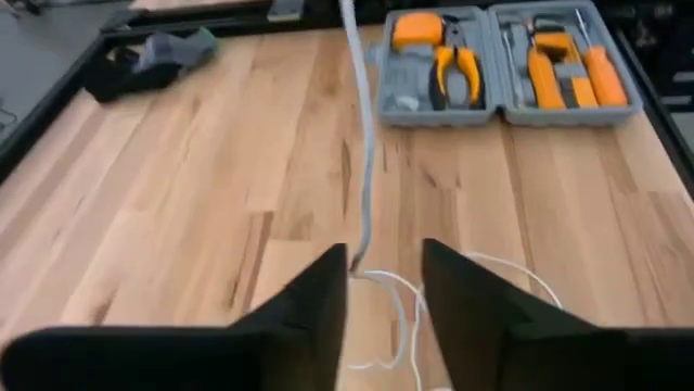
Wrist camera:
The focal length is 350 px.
the point at (325, 327)/the point at (348, 335) closer to camera ... the point at (325, 327)
Distance (the point at (484, 255), the point at (325, 327)) ... 10 inches
closer to viewer the point at (405, 222) vs the point at (506, 20) ... the point at (405, 222)
Distance (the point at (431, 101), the point at (140, 222)) ... 13 inches
camera depth of the point at (484, 255) ... 11 inches
depth at the point at (431, 101) ... 15 inches
sensor-to-point at (140, 222) distance ... 14 inches
